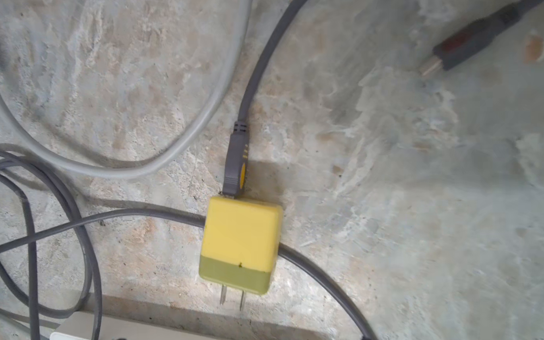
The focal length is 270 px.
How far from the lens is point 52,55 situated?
0.181m

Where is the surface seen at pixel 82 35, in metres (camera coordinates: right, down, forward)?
(-0.127, -0.083, 0.173)

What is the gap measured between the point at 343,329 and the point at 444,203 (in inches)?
3.60

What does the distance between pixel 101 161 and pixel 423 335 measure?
237 millimetres

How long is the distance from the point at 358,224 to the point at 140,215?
151mm

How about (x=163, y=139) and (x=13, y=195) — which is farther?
(x=13, y=195)

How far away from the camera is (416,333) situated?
159mm

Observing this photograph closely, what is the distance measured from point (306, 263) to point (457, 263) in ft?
0.255

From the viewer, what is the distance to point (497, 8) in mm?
131

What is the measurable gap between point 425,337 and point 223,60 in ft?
0.621

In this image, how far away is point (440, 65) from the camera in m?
0.136

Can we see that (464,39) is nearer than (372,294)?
Yes

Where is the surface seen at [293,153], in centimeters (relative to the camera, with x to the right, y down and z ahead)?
(1.1, -0.8, 15.7)

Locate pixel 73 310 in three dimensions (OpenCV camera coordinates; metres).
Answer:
(-0.187, 0.123, 0.218)

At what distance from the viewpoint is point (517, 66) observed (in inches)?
5.21

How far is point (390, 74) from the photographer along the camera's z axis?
0.142 metres

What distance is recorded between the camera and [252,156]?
162 mm

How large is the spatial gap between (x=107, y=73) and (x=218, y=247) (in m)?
0.133

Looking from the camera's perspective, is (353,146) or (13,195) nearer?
(353,146)

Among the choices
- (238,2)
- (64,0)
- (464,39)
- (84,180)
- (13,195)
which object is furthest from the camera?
(13,195)

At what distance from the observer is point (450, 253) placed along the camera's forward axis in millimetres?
149

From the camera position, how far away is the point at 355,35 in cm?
14.2

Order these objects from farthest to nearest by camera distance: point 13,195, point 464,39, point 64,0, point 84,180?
point 13,195 > point 84,180 > point 64,0 > point 464,39
